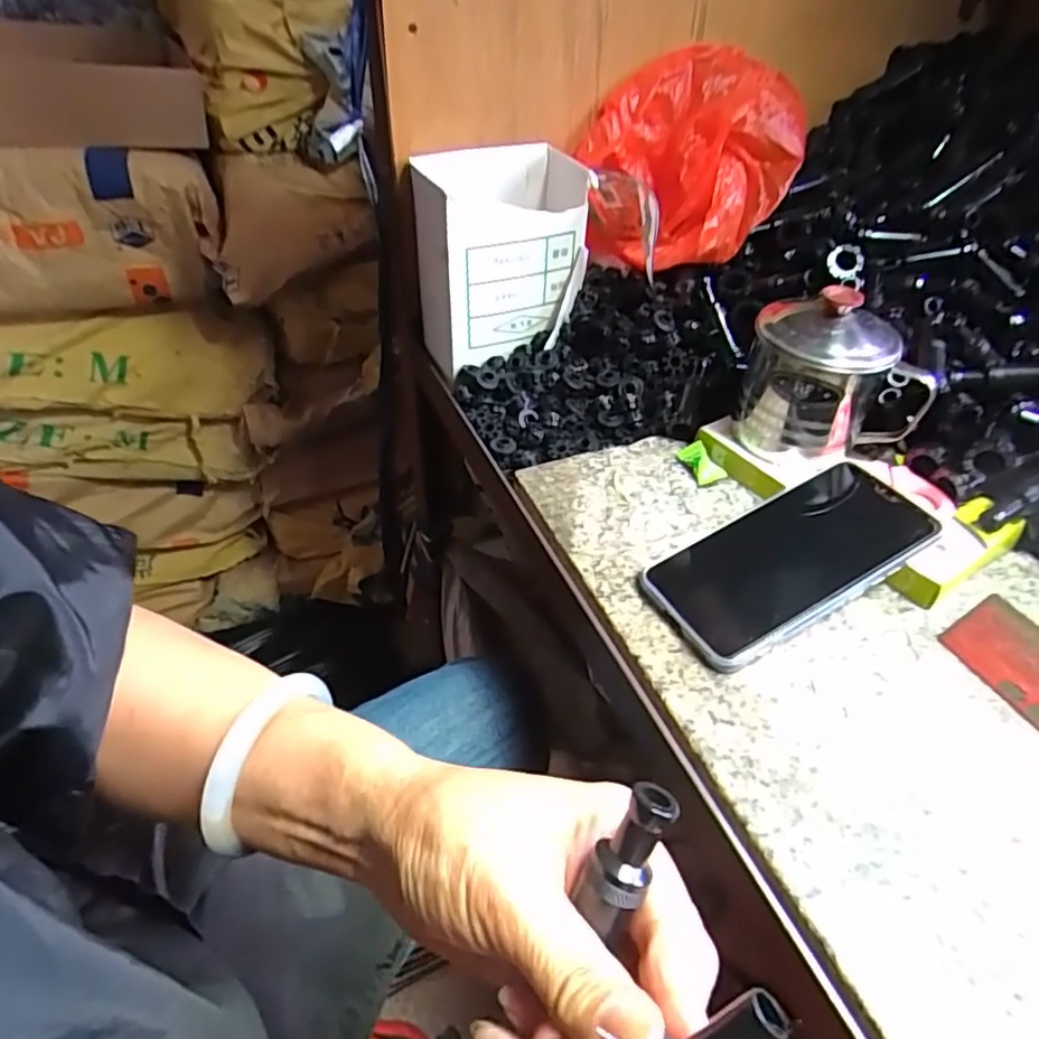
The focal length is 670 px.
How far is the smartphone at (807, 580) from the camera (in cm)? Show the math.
Edges: (677, 628), (899, 492)
Actual span across the view ~ 14.3 cm
Span in pixels = sqrt((899 - 677)**2 + (628 - 492)**2) = 260 px
Depth = focal length * actual span / span in pixels = 670 * 14.3 / 260 = 36.9 cm
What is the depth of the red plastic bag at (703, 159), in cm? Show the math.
Edges: (572, 154), (805, 154)
Actual span across the view ~ 18.3 cm
Span in pixels = 805 - 572 = 233 px
Depth = focal length * actual span / span in pixels = 670 * 18.3 / 233 = 52.6 cm
